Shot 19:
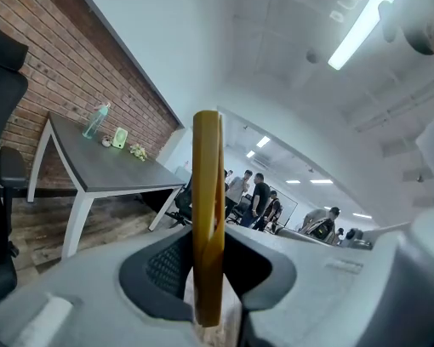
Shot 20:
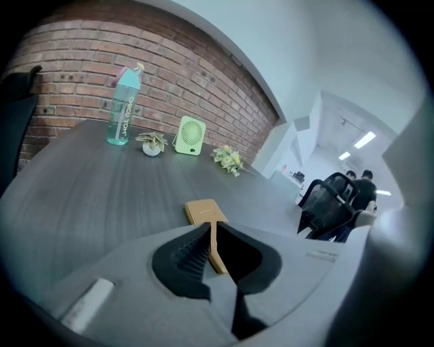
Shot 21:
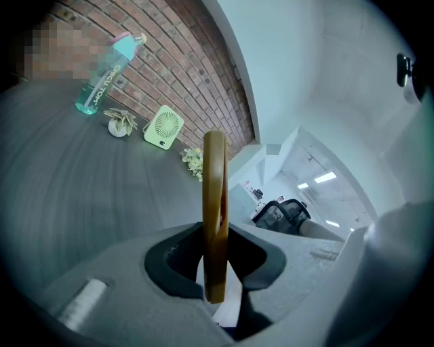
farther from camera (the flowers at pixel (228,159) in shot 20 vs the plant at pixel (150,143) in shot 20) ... The flowers.
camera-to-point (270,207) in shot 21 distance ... 0.8 meters.
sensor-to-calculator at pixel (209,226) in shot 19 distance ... 0.1 meters.
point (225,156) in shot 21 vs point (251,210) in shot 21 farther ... Point (251,210) in shot 21.
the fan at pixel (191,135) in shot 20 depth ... 0.4 meters.
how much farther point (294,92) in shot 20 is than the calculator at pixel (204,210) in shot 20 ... 0.6 meters.
